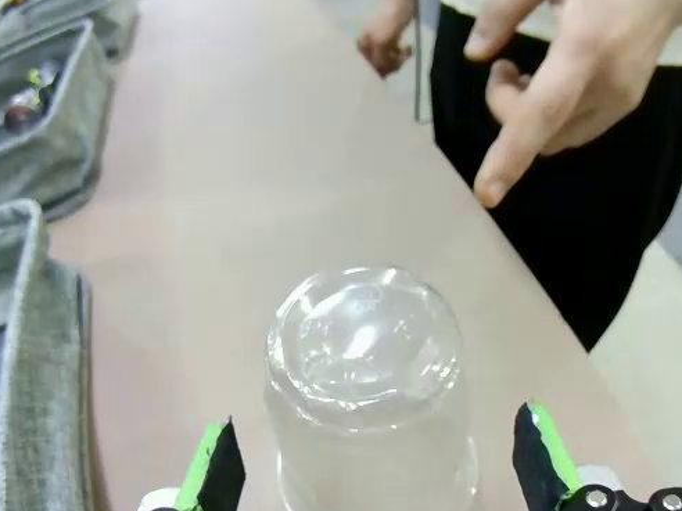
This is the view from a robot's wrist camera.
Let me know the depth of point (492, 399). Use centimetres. 23.8
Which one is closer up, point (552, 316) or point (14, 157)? point (552, 316)
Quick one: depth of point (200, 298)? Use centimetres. 30.1
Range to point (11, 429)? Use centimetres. 15.9
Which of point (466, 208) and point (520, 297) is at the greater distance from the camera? point (466, 208)
